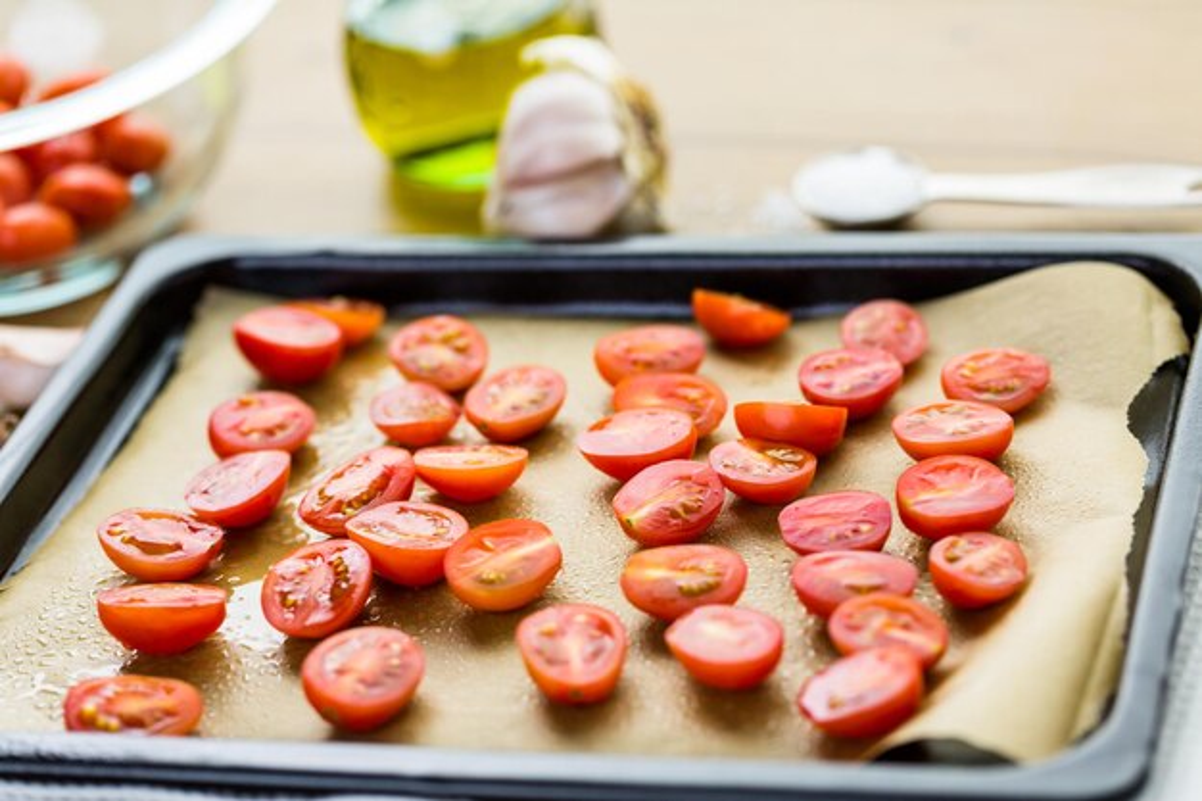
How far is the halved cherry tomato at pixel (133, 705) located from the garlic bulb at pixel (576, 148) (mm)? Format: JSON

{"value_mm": 232}

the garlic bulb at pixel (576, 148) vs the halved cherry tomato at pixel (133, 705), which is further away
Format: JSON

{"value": "garlic bulb"}

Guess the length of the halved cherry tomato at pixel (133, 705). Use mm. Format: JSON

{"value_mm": 31}

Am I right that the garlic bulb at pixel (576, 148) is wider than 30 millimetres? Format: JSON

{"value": true}

